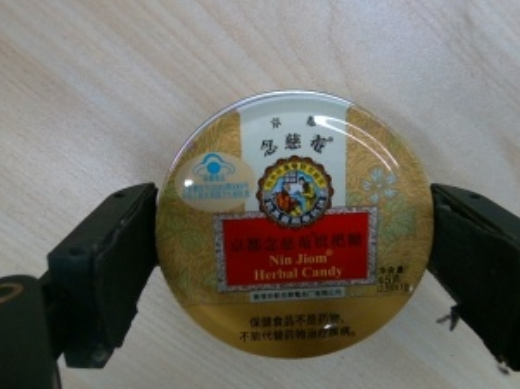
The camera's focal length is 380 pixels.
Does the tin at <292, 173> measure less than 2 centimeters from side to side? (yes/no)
no
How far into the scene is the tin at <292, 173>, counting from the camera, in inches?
around 2.9 inches
